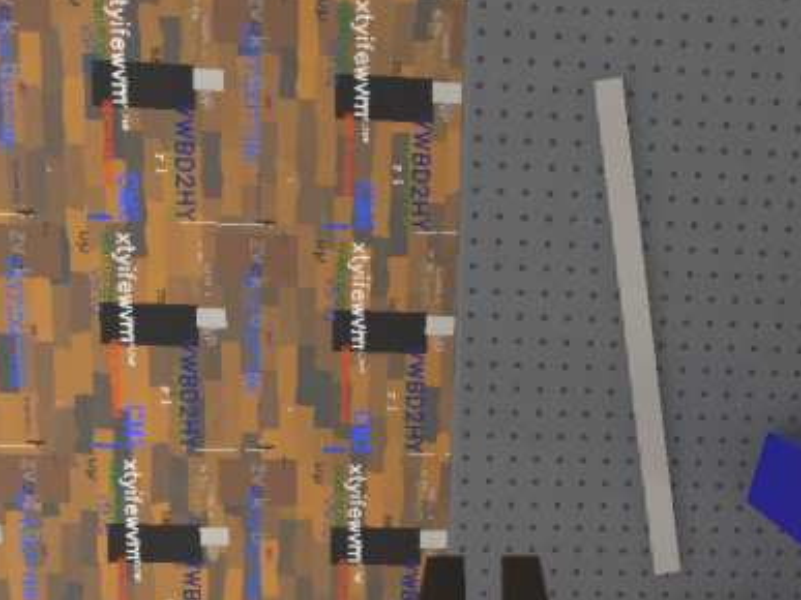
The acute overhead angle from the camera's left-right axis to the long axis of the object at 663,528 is 81°.
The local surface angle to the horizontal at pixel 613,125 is 0°.
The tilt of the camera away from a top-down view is 4°.
